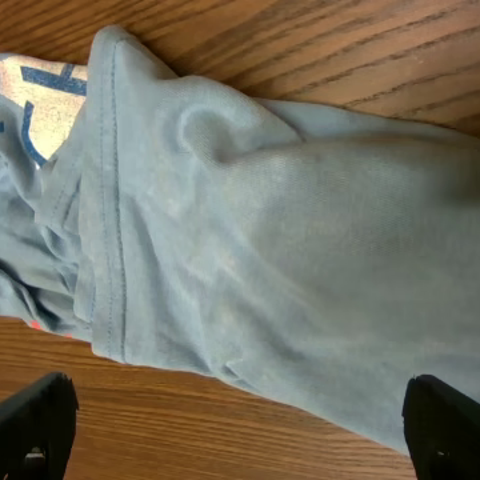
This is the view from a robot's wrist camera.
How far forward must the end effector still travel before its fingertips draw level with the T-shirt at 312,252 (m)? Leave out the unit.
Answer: 0.090
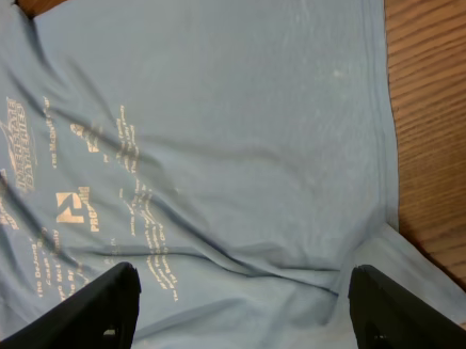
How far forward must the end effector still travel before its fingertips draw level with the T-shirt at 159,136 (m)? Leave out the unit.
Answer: 0.257
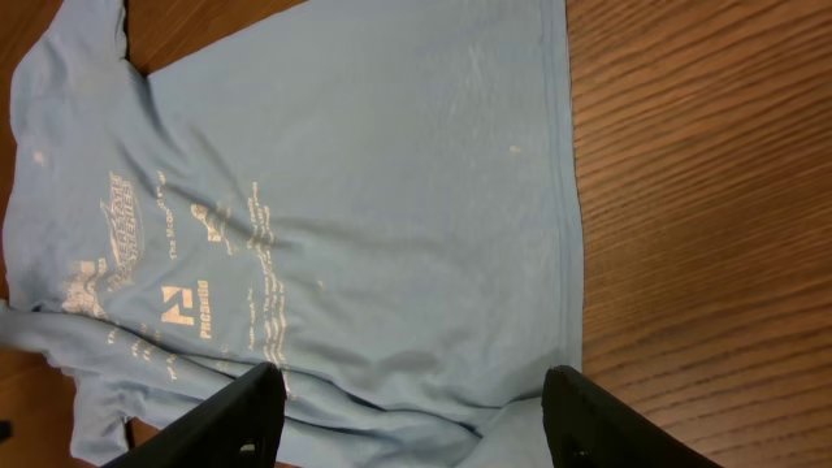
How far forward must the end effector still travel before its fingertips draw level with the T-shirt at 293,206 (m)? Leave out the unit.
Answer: 0.260
